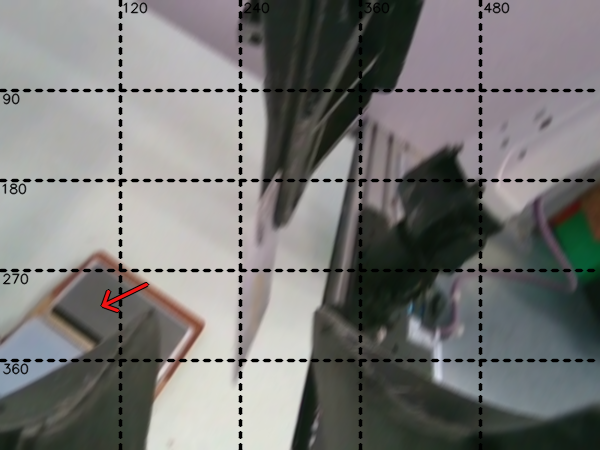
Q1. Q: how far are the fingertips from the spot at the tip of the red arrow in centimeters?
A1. 21.3 cm.

